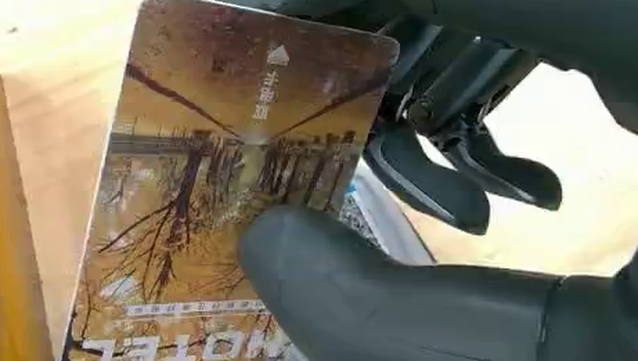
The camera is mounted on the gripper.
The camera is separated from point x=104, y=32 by 249 millimeters.
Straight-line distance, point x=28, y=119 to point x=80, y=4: 61 millimeters.
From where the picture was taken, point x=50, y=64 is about 241 millimeters away.
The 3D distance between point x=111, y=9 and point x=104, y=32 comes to 13 millimeters.
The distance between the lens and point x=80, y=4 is 254 millimeters.
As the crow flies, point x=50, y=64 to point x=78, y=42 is 16 millimeters.
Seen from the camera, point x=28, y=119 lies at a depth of 230 millimeters.
